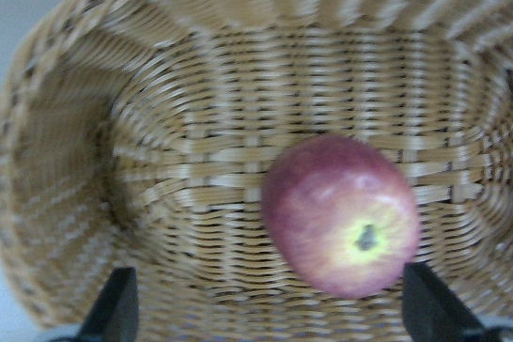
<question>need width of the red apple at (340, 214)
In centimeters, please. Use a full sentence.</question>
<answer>A gripper closing on the red apple at (340, 214) needs an opening of about 6.9 centimeters.</answer>
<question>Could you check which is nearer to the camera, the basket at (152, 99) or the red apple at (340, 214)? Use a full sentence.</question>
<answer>Comparing how far the basket at (152, 99) and the red apple at (340, 214) are from the camera, the nearer is the red apple.</answer>
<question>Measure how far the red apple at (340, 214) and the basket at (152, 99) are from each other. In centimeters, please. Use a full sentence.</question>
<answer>The straight-line distance between the red apple at (340, 214) and the basket at (152, 99) is 12.1 centimeters.</answer>
